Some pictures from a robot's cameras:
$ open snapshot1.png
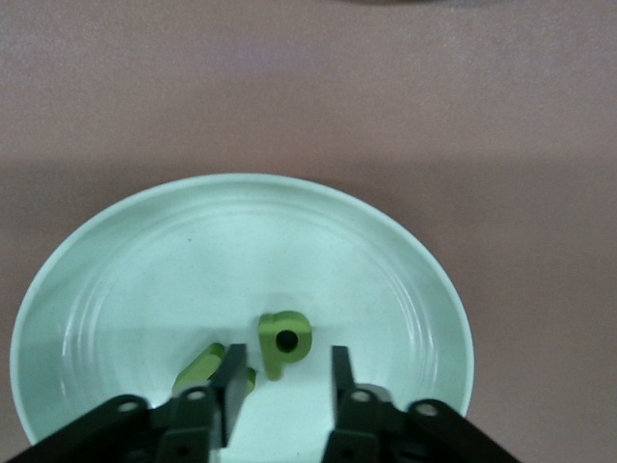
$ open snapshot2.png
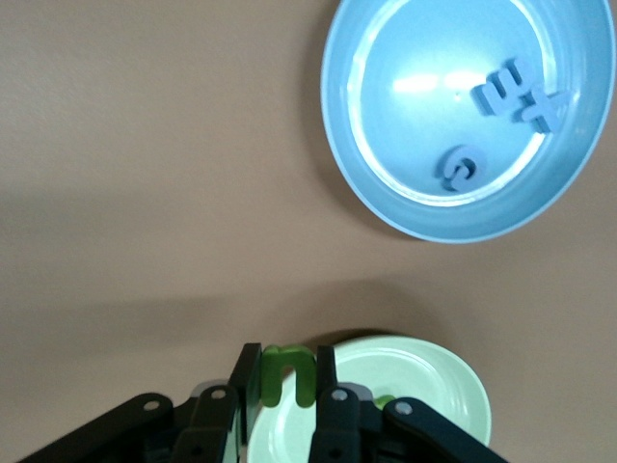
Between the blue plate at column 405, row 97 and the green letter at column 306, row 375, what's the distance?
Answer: Roughly 19.1 centimetres in a straight line.
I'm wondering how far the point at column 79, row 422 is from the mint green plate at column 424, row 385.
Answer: Straight line: 27.0 centimetres.
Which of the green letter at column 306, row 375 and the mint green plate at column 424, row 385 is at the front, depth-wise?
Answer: I'd say the green letter.
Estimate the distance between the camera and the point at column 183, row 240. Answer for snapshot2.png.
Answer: It's roughly 25.5 centimetres from the lens.
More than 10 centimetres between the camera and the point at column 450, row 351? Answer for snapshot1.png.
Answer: Yep
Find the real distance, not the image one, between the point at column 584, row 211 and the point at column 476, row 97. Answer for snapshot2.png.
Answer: Just about 13.8 centimetres.
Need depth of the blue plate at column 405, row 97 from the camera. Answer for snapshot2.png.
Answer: 24.9 centimetres or so.
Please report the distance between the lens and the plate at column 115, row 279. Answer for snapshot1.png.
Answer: About 16.1 centimetres from the camera.
